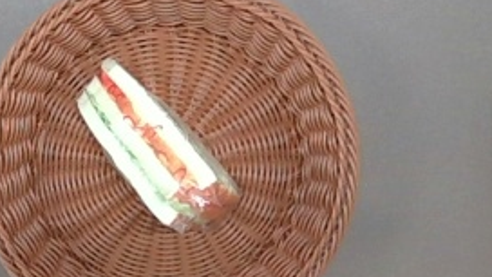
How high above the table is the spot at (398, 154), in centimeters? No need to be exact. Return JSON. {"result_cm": 0}
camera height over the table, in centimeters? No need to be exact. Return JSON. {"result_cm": 59}
